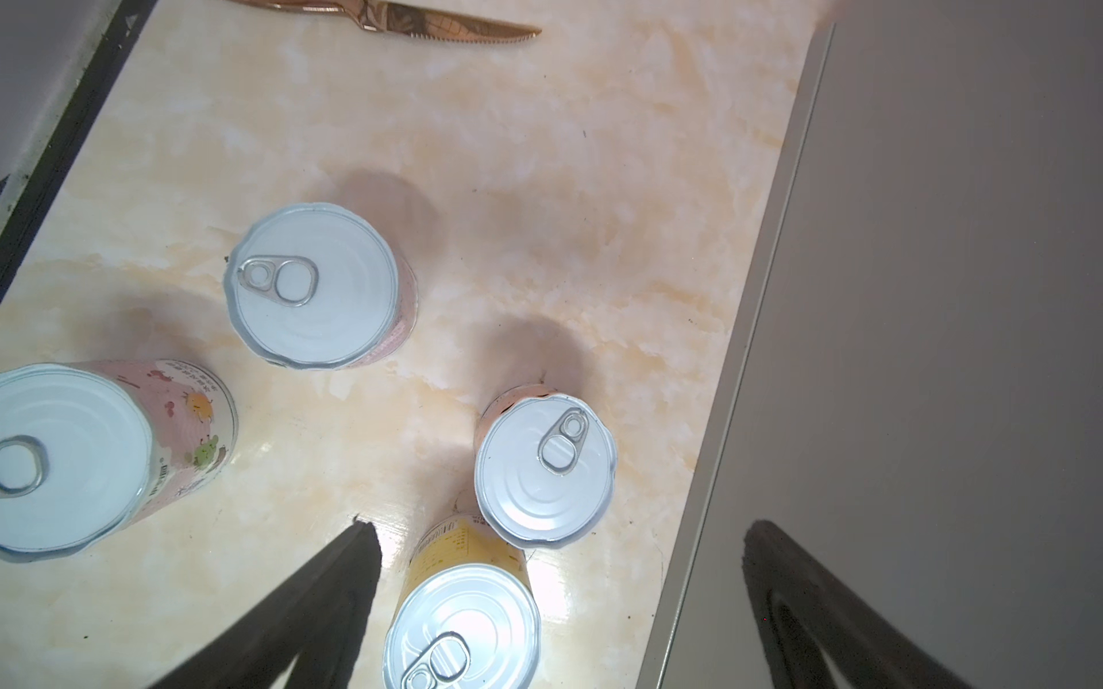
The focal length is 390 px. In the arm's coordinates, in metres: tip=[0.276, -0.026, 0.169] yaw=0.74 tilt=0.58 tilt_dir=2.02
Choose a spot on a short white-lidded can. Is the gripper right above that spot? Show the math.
Short white-lidded can: at (546, 448)
Where the gripper would land: (514, 453)
Gap right in the image ≈ 0.016 m
Gap up in the image ≈ 0.001 m
Image right, in the arm's axes = (cos(yaw), sin(yaw)) = (cos(0.74), sin(0.74)) = (0.738, 0.674)
Image up, in the arm's axes = (-sin(yaw), cos(yaw)) = (-0.674, 0.738)
Move = gap right × image right + gap up × image up = 0.016 × (0.738, 0.674) + 0.001 × (-0.674, 0.738) = (0.011, 0.012) m
Target = tip + move = (0.276, -0.026) + (0.011, 0.012) = (0.287, -0.014) m
Length of the move = √(0.011² + 0.012²) = 0.016 m
Lined up (within 0.02 m)? 0.016 < 0.02, so yes
